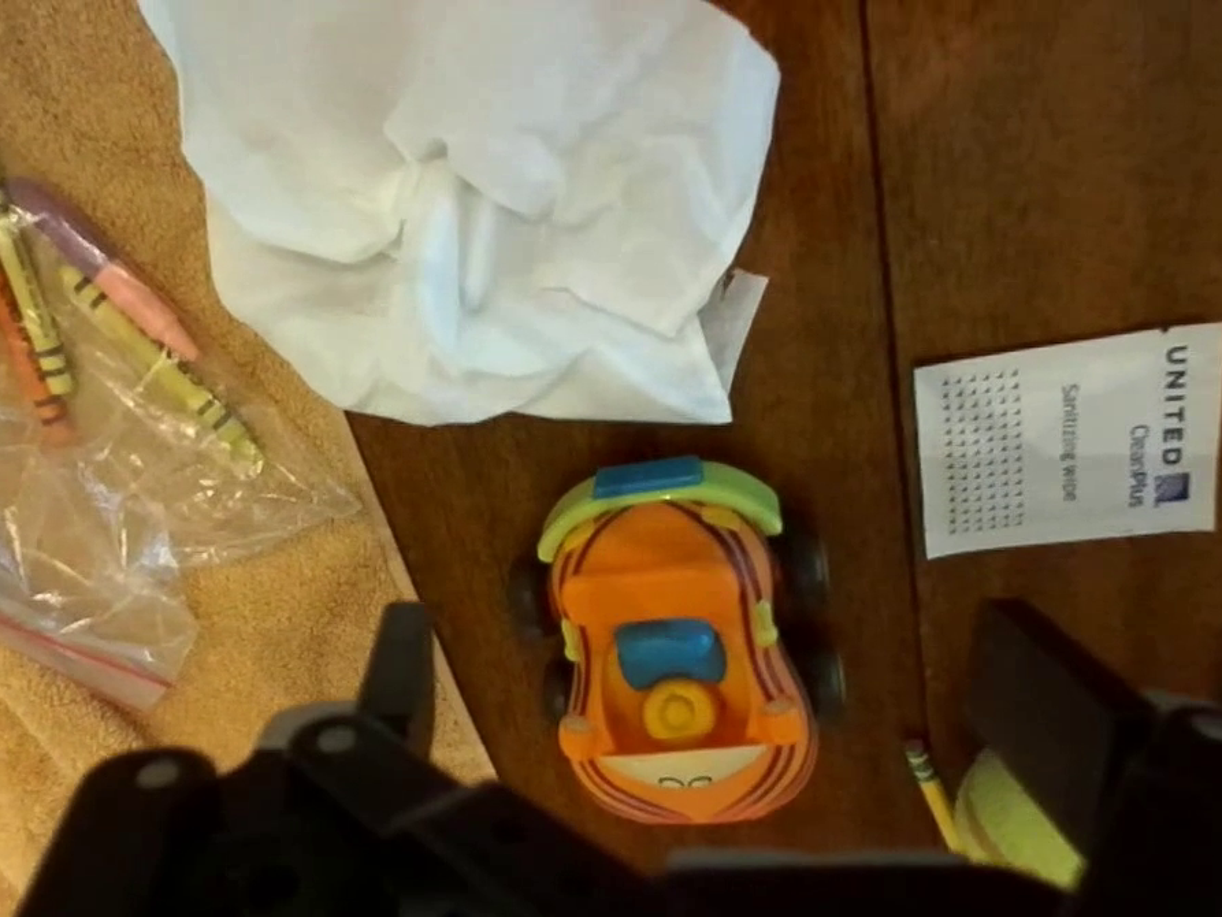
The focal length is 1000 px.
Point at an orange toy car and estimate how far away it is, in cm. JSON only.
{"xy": [654, 576], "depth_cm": 27.7}
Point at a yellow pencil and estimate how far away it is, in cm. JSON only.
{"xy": [928, 782], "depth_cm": 35.4}
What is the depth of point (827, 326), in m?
0.293
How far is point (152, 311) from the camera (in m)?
0.324
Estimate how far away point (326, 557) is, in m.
0.356
